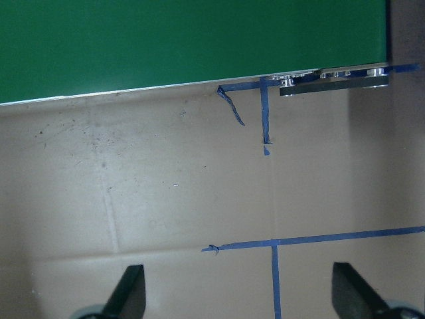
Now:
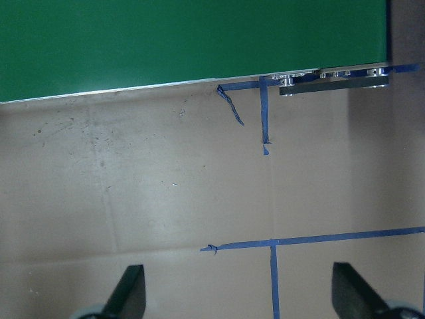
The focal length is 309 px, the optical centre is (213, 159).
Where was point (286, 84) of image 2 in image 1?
[286, 85]
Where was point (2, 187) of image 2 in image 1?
[4, 188]
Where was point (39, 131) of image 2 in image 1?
[40, 132]
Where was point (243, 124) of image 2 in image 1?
[243, 125]
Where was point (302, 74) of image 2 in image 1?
[302, 75]
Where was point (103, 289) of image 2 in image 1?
[105, 289]
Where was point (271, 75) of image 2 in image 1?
[272, 76]
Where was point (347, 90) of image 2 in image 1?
[347, 90]
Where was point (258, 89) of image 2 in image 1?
[259, 89]
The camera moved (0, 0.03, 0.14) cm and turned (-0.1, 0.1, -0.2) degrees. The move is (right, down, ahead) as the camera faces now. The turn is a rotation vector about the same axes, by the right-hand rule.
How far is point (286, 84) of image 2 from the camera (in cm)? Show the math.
In image 1: (286, 85)
Lens distortion: small
Corrected for the turn = (286, 85) rotated by (0.1, -0.1, 0.2) degrees = (286, 85)
Parallax in y = 85 − 84 = 1 px, too small to triangulate
Depth by eye ≈ 38.3 cm
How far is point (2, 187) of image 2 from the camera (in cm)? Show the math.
In image 1: (4, 188)
Lens distortion: small
Corrected for the turn = (4, 188) rotated by (0.1, -0.1, 0.2) degrees = (3, 187)
Parallax in x = 3 − 2 = 1 px, too small to triangulate
Depth by eye ≈ 47.1 cm
